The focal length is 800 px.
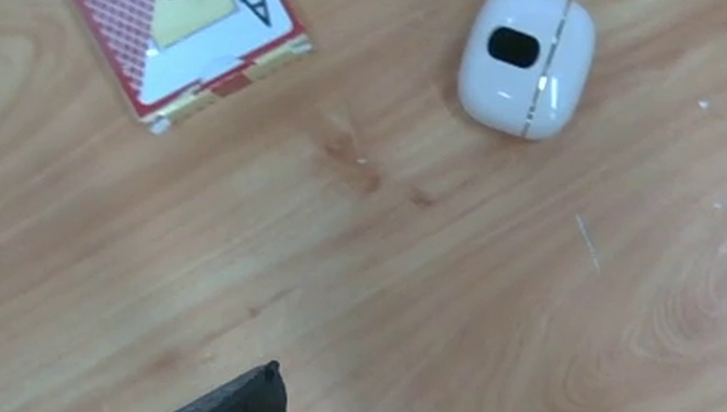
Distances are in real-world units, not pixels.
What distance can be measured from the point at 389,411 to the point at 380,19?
0.150 m

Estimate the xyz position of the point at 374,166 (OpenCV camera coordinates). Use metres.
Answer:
(0.005, -0.015, 0.312)

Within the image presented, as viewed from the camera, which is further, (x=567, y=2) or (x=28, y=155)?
(x=28, y=155)

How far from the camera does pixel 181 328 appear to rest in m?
0.315

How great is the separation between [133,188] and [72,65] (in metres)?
0.050

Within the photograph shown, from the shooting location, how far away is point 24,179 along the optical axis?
32.5 cm

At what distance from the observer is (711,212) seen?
296 millimetres

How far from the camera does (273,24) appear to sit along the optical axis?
298mm

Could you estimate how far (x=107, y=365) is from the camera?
1.040 feet

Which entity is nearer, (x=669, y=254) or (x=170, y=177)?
(x=669, y=254)

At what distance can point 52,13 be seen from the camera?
0.329m

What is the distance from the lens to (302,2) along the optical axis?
319 mm

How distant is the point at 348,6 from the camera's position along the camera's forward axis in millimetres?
317

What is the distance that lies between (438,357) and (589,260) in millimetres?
70

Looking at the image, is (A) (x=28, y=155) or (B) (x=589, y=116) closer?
(B) (x=589, y=116)

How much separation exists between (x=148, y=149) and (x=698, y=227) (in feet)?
0.695

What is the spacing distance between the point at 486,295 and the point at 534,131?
0.065 meters

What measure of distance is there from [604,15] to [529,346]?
0.132 meters

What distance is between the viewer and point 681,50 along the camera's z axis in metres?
0.302

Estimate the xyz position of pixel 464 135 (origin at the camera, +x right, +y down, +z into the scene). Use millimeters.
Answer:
(40, -27, 309)

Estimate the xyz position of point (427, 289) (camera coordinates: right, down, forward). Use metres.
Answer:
(0.025, 0.032, 0.306)
